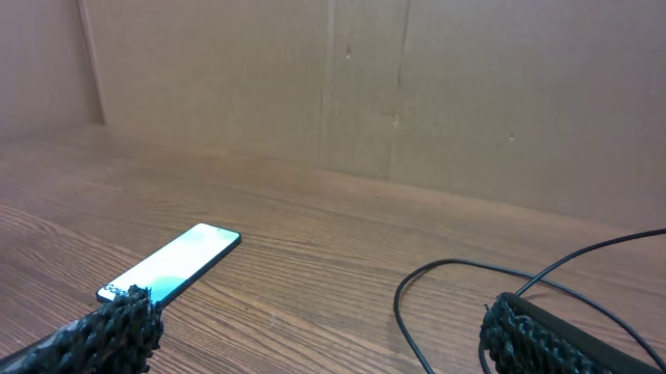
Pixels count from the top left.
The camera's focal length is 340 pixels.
Lateral shift needed to align the end effector with the phone? No need to be exact. Spell it out. -> eighteen centimetres left
How far in the gripper's pointing direction does the phone lie beyond the fingertips? No need to be exact. Spell it out. -> twenty-four centimetres
